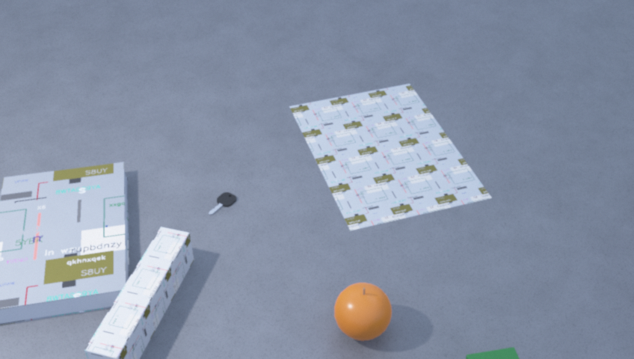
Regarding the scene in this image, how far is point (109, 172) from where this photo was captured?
1070 mm

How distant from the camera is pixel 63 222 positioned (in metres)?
0.995

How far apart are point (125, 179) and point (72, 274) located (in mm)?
208

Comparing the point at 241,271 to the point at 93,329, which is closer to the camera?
the point at 93,329

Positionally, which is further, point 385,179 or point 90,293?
point 385,179

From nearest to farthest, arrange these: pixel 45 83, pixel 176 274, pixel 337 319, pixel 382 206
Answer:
pixel 337 319
pixel 176 274
pixel 382 206
pixel 45 83

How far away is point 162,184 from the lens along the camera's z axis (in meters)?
1.094

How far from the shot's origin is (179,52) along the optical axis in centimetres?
135.9

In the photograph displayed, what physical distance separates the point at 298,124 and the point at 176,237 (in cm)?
33.3

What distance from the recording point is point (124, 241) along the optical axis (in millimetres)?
968

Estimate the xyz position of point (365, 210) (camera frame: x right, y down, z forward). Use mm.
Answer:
(66, 43, 1051)

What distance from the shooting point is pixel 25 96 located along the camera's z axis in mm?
1260

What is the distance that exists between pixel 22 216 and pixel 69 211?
0.060 metres

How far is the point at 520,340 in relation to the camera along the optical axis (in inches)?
34.85

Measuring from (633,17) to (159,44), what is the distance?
0.887 meters

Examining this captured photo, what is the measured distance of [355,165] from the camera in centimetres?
112.2

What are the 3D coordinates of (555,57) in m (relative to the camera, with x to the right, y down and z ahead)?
(0.418, -0.215, 1.340)
